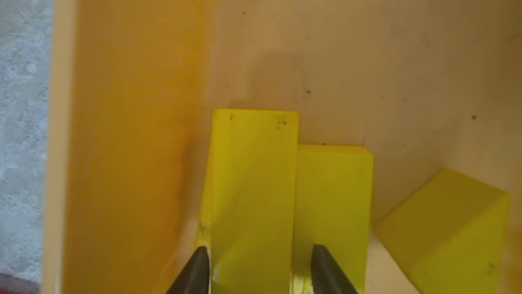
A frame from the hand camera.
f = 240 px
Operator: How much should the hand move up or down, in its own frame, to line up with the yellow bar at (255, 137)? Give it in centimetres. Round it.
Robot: Shift 5 centimetres up.
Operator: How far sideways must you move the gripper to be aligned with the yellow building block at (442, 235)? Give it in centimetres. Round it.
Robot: That's 6 centimetres right.
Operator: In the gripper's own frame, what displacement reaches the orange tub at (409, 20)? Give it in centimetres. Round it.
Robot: It's 6 centimetres right, 8 centimetres up and 4 centimetres forward.
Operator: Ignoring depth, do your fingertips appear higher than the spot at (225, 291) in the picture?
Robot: Yes.
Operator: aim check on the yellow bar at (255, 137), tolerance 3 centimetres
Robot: No
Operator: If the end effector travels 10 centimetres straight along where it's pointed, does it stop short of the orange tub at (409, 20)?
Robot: No
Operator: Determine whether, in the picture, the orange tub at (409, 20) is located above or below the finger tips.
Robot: The orange tub at (409, 20) appears above the finger tips in the picture.
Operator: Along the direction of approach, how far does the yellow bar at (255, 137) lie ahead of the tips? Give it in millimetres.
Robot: Still 6 millimetres.
